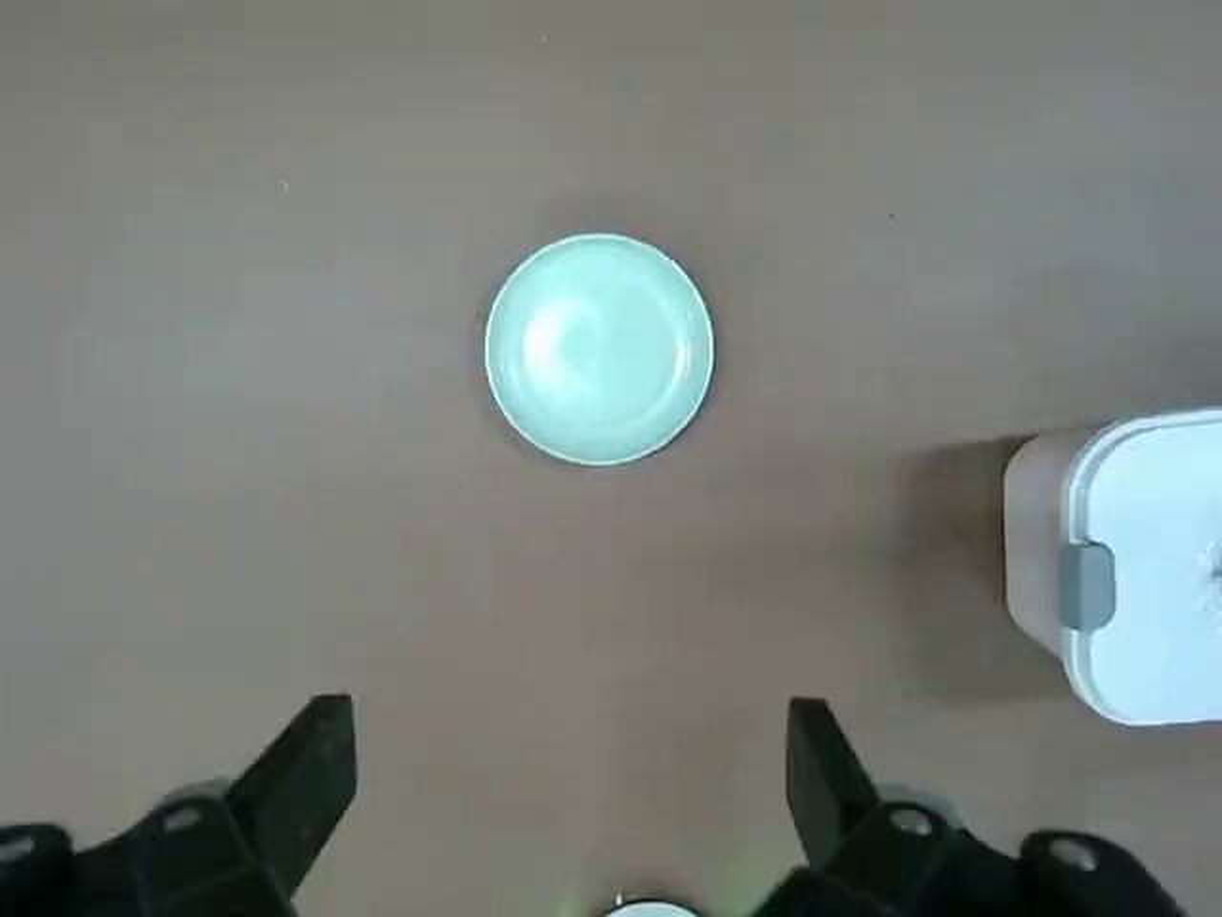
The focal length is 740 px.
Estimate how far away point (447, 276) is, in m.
0.66
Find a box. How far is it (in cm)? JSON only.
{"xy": [1127, 562], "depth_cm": 55.2}
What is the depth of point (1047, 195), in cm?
66.5
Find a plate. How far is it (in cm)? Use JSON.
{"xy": [600, 350], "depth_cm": 65.8}
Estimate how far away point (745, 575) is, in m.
0.70
